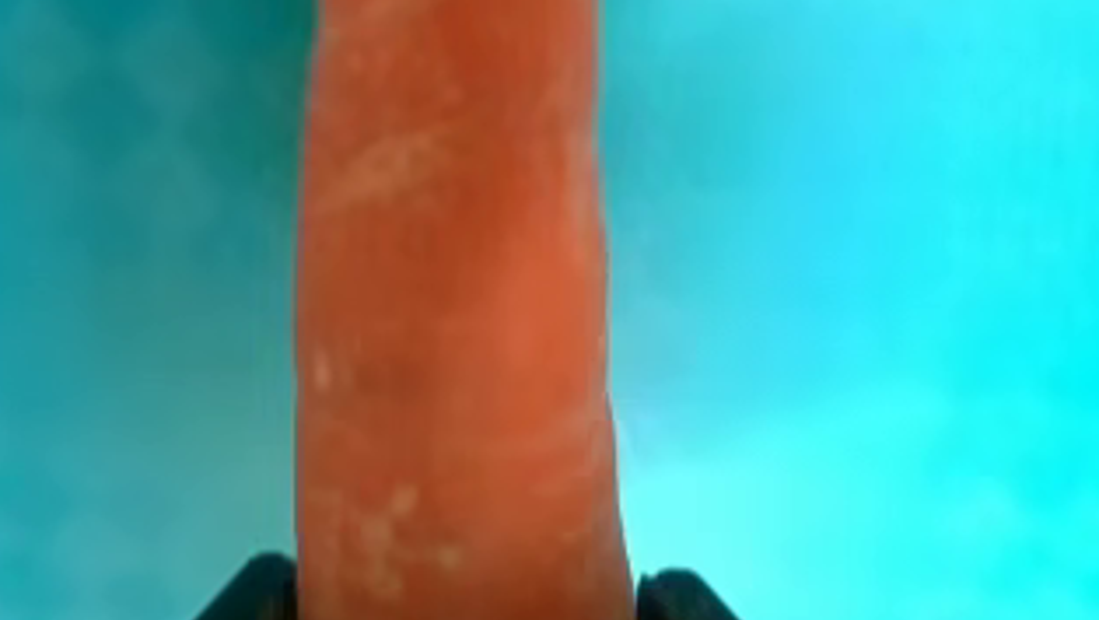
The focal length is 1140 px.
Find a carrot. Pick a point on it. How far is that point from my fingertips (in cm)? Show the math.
Where the fingertips would meet: pixel (464, 616), depth ≈ 9.5 cm
Carrot: pixel (467, 600), depth ≈ 7.4 cm
Forward = object depth - fingertip depth = 7.4 - 9.5 = -2.1 cm
Right of the fingertips ≈ 0.0 cm
Down from the fingertips ≈ -0.8 cm
Straight-line distance = √(forward² + right² + down²) = √((-2.1)² + 0.0² + (-0.8)²) = 2.2 cm
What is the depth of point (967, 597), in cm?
18.0
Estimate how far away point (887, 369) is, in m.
0.16
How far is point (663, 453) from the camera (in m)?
0.17
